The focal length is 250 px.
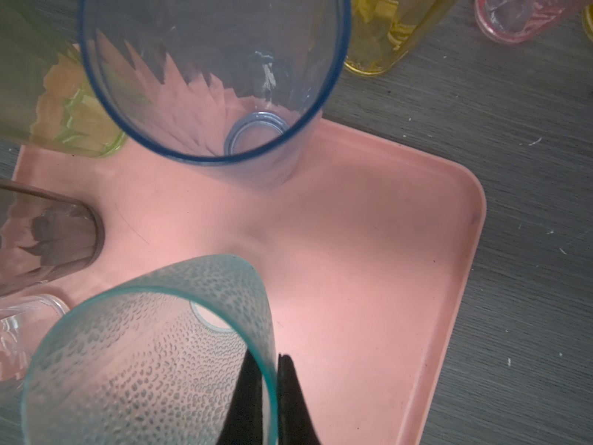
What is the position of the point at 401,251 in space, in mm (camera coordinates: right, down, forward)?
(88, 23, 216)

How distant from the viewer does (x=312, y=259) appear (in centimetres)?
21.4

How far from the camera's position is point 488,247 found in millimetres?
222

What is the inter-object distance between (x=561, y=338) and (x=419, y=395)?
129mm

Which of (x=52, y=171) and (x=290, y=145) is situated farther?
(x=52, y=171)

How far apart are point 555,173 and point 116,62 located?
0.315m

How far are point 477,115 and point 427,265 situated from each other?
0.419 ft

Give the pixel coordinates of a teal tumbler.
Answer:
(152, 346)

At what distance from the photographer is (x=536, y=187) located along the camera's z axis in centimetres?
22.4

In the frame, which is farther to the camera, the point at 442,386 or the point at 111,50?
the point at 442,386

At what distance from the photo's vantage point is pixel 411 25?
0.155 m

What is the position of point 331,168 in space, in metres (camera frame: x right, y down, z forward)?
(0.028, -0.043, 0.215)

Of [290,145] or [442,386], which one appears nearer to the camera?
[290,145]

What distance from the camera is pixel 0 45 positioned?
104mm

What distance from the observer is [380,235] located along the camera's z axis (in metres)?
0.216

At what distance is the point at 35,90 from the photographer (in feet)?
0.409

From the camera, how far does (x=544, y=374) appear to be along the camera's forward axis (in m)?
0.222

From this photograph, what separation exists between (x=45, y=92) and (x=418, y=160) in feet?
0.837
